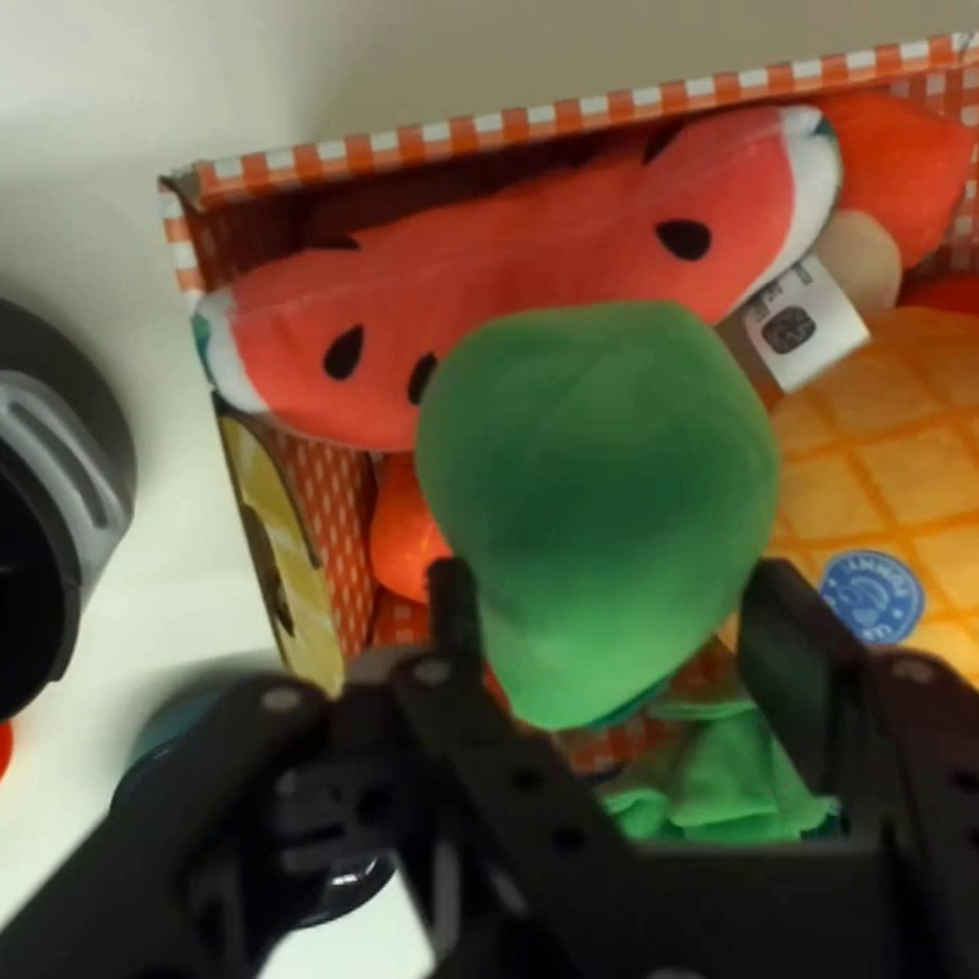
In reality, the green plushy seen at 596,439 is 54 mm wide.
